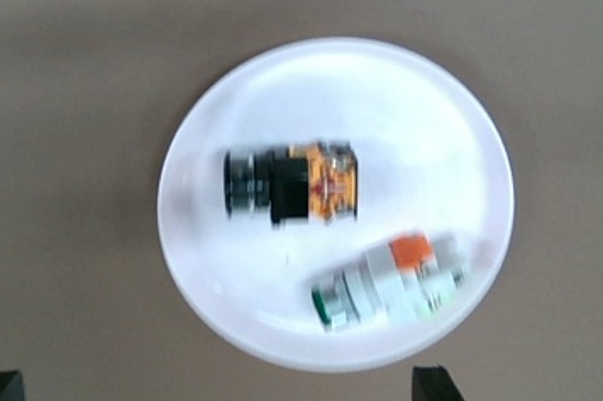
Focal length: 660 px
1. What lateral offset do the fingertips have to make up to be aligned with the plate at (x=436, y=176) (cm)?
right by 10.6
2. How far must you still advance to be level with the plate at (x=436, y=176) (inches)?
7.5
